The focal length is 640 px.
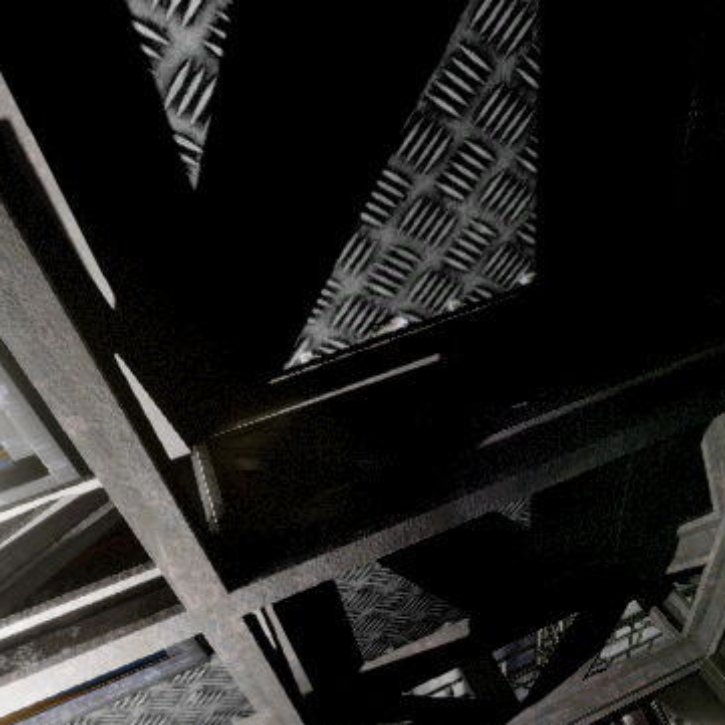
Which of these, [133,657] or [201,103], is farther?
[201,103]

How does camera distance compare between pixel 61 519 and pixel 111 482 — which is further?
pixel 61 519

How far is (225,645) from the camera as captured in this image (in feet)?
5.22

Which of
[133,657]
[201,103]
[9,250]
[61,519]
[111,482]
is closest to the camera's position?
[9,250]

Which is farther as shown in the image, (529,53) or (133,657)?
(529,53)

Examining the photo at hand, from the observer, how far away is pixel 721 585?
9.15 ft

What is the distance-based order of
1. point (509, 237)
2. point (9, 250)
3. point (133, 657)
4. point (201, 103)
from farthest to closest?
point (509, 237)
point (201, 103)
point (133, 657)
point (9, 250)

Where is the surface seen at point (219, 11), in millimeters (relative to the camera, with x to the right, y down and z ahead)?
(-320, -787, 1662)

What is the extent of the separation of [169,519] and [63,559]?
0.65 m

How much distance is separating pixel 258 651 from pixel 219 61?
1.49 meters

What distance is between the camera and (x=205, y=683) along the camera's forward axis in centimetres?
294

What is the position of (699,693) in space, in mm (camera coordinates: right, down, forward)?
(1713, 1679, 2929)

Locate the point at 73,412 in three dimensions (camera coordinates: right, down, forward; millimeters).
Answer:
(-492, 97, 1133)

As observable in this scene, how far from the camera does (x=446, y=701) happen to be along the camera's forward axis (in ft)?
10.2

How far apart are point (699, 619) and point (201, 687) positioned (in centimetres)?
252

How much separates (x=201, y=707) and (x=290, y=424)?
6.31 ft

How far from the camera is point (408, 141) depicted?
6.45 feet

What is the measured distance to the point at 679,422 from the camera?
1.77 m

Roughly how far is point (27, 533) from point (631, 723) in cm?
294

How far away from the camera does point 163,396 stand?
1.87 metres

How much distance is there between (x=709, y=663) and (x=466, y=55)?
291 centimetres

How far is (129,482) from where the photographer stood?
1.24 meters

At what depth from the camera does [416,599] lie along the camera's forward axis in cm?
318
